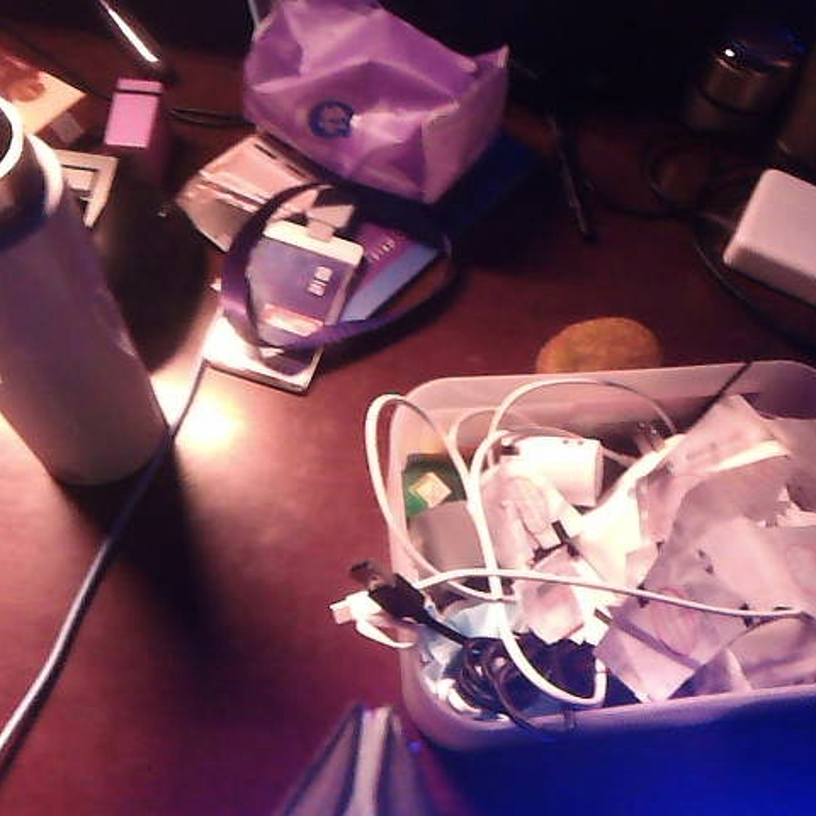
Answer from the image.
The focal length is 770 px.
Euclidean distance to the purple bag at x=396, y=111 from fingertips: 16in
